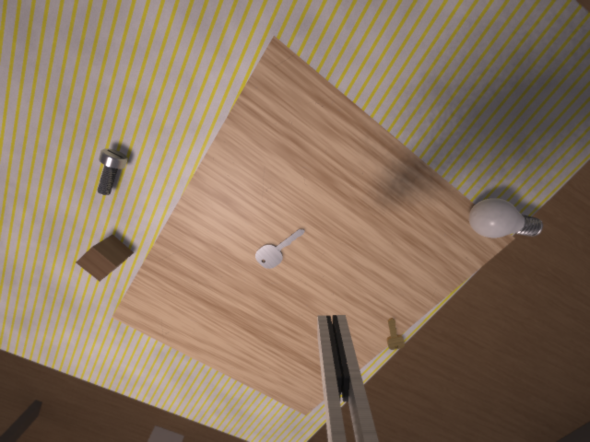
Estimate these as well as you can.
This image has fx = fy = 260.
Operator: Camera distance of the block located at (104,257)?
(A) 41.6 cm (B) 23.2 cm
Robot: (B) 23.2 cm
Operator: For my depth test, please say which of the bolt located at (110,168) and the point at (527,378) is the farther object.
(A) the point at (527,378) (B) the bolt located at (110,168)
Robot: (A) the point at (527,378)
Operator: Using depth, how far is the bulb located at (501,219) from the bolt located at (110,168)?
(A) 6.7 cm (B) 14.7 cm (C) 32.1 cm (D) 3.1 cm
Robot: (C) 32.1 cm
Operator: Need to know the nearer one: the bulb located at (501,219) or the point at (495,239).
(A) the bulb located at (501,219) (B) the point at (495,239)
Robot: (A) the bulb located at (501,219)
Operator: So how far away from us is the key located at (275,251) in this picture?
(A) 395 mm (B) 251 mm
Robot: (B) 251 mm
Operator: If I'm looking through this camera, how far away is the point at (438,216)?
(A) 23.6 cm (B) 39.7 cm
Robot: (A) 23.6 cm
